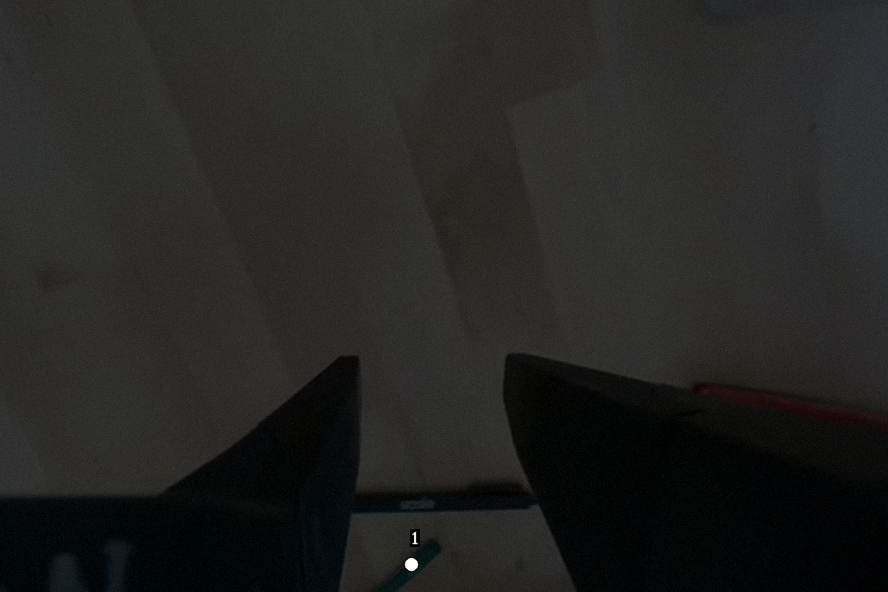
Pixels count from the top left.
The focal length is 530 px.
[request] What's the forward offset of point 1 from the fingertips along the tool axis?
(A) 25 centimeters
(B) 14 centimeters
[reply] (B)
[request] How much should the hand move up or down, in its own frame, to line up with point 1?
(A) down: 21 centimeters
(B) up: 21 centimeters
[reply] (A)
